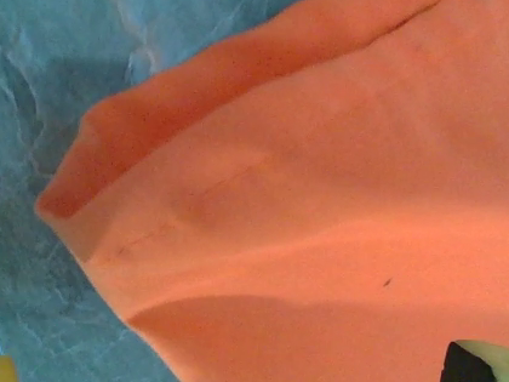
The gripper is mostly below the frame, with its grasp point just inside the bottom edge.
planar end effector move to the cloth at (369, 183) ... 0.042 meters to the right and 0.012 meters up
